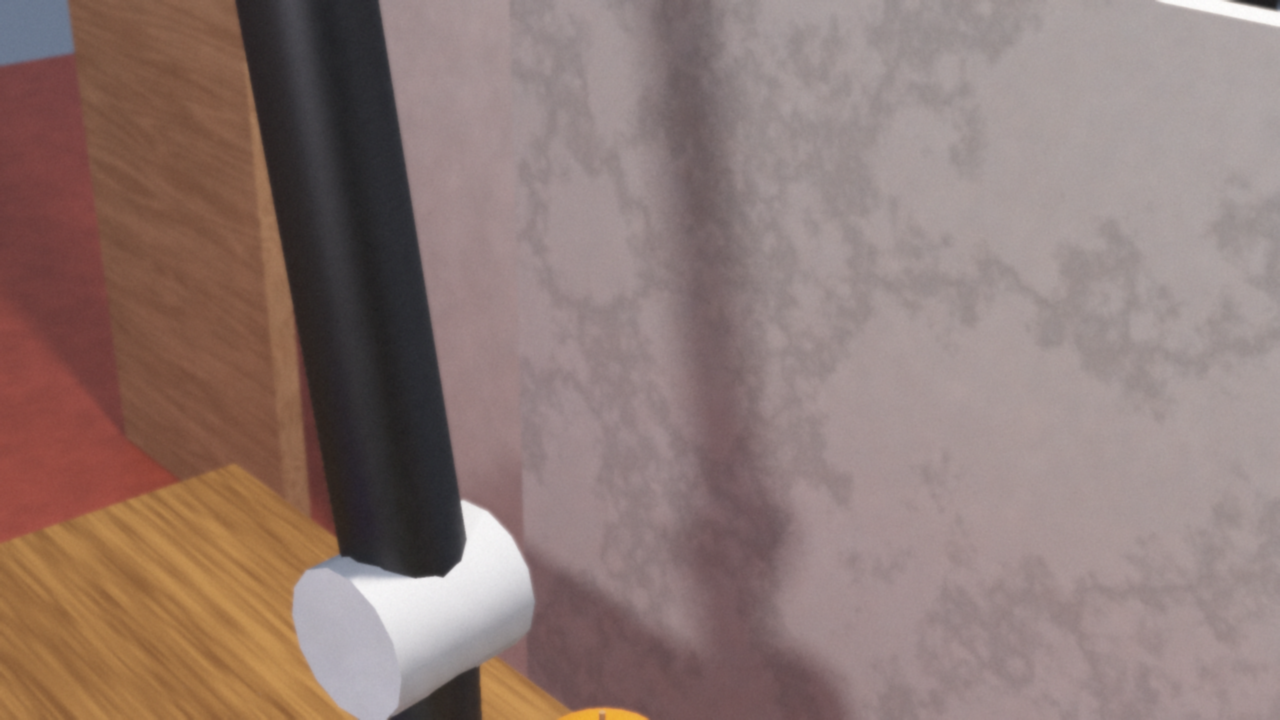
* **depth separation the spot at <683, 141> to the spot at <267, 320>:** 1199 millimetres
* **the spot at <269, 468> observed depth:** 2293 millimetres
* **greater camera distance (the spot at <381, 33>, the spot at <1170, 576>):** the spot at <1170, 576>
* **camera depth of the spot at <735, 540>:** 1041 millimetres
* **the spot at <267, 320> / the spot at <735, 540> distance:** 1261 millimetres
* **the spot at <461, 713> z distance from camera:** 571 millimetres
